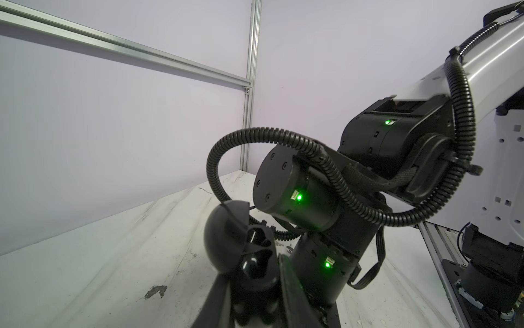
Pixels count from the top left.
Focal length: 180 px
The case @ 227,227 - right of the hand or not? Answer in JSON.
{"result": false}

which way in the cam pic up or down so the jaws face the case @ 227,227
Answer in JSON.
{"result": "up"}

